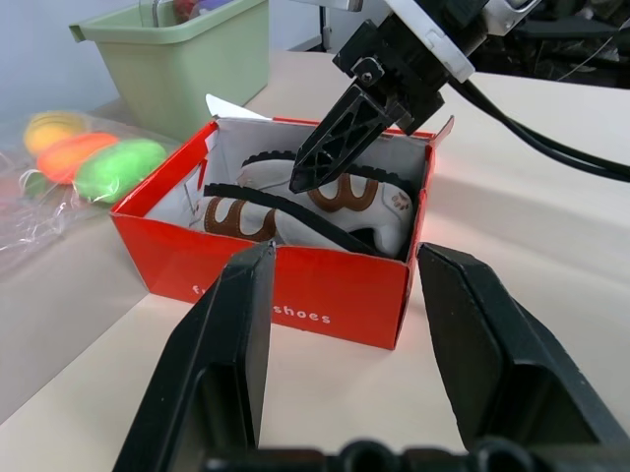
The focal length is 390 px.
Prompt: For this image, determine the depth of the spot at pixel (345, 279).
Response: 229 mm

Prompt: Given the spot at pixel (237, 163) and the spot at pixel (437, 87), return the one closer to the camera.
Response: the spot at pixel (437, 87)

Prompt: What's the distance from my viewpoint to the spot at pixel (518, 14)?
Response: 172 mm

Prompt: Does the spot at pixel (335, 378) or the spot at pixel (450, 65) sit farther from the camera?
Response: the spot at pixel (335, 378)

